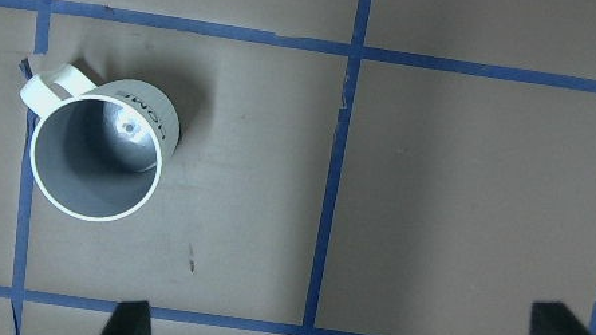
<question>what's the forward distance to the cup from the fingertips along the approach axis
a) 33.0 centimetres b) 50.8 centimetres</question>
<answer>a</answer>
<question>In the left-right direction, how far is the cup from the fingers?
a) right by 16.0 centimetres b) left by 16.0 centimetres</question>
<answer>b</answer>
